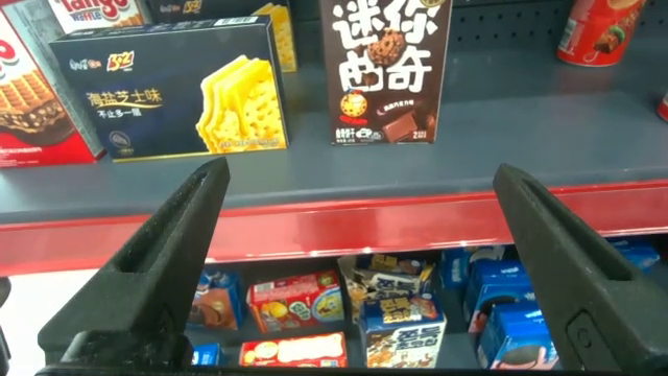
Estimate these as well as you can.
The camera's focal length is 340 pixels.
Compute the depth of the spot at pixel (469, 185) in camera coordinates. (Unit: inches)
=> Somewhere near 10.2 in.
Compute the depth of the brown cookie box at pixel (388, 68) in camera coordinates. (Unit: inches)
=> Somewhere near 10.3 in.
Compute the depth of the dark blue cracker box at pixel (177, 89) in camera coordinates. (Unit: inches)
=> Somewhere near 10.6 in.
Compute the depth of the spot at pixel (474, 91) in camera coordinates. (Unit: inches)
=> Somewhere near 15.1 in.
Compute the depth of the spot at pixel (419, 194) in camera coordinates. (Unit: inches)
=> Somewhere near 10.2 in.
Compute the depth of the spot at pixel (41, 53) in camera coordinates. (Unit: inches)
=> Somewhere near 10.2 in.
